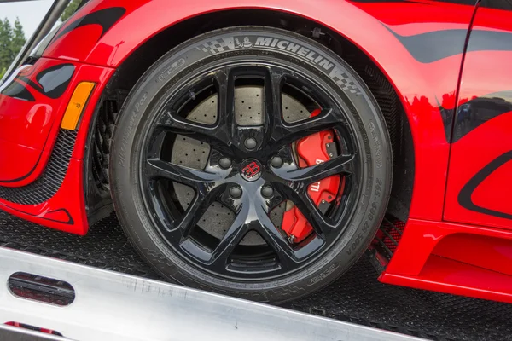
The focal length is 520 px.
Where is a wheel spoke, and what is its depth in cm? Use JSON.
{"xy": [181, 173], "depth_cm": 124.5}
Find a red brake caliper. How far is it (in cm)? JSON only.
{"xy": [318, 189], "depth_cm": 130.0}
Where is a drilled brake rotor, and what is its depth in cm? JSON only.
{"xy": [200, 154], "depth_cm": 131.6}
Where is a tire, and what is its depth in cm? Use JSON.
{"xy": [294, 65], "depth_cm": 119.9}
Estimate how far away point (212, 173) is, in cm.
125.0
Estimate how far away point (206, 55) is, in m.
1.191
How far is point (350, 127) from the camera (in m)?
1.209
